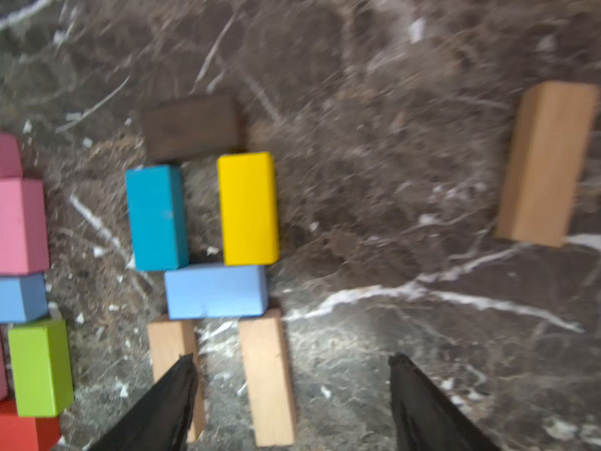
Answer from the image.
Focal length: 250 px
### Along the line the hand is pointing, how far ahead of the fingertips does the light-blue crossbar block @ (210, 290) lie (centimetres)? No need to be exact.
6 centimeters

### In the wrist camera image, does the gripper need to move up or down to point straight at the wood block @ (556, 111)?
up

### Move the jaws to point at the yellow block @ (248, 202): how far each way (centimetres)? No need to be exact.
3 centimeters to the left, then 3 centimeters up

